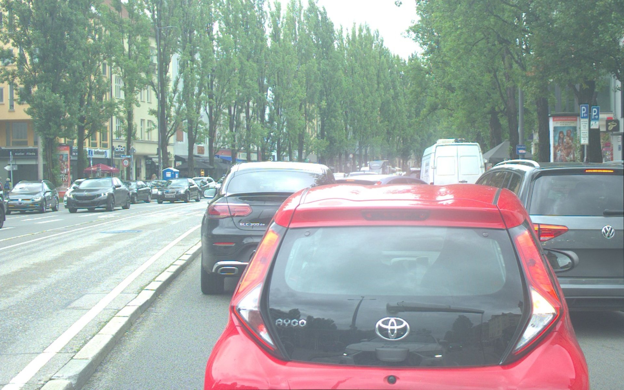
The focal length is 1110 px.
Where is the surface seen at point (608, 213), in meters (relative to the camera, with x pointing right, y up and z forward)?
(2.67, -0.20, 9.94)

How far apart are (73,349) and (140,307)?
8.55 ft

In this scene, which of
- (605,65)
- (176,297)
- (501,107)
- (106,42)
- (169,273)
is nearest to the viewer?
(176,297)

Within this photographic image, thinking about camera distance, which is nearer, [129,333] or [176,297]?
[129,333]

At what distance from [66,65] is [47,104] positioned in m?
3.00

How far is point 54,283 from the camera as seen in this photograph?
45.4ft

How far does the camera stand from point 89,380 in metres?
7.76

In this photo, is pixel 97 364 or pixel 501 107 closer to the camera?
pixel 97 364

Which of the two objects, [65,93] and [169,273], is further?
[65,93]

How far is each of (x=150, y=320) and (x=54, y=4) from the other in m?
65.0

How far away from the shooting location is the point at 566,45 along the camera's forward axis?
31.0 meters

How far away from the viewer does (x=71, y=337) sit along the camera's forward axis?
9384 mm

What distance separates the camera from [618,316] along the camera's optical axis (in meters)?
10.1

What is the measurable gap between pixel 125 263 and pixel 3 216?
17.0 m

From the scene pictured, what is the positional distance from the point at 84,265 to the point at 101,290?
3.50 meters

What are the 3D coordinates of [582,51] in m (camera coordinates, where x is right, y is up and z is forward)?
(7.54, 3.83, 30.77)

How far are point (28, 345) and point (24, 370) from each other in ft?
3.81

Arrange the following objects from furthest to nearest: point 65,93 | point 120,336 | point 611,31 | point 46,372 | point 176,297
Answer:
point 65,93
point 611,31
point 176,297
point 120,336
point 46,372

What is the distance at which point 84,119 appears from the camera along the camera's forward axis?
7445cm

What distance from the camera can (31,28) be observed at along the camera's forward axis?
74.5m

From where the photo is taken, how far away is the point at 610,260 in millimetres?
9941

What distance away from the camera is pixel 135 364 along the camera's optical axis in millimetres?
8809

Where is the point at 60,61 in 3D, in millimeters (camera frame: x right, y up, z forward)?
(-16599, 8567, 74096)
